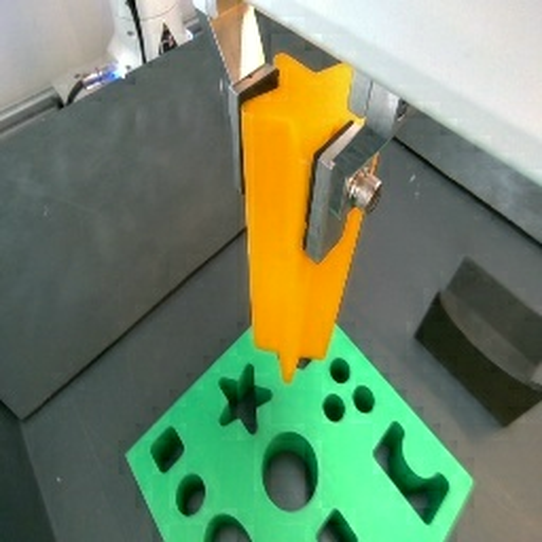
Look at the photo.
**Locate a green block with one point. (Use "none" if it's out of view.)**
(157, 452)

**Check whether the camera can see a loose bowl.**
no

